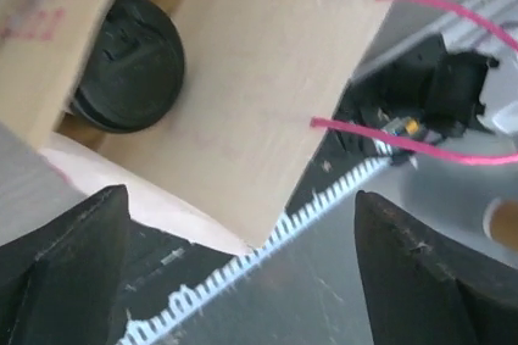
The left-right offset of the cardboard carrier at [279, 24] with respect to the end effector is 2.1 cm right.
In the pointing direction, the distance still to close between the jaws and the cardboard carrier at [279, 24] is 17.4 cm.
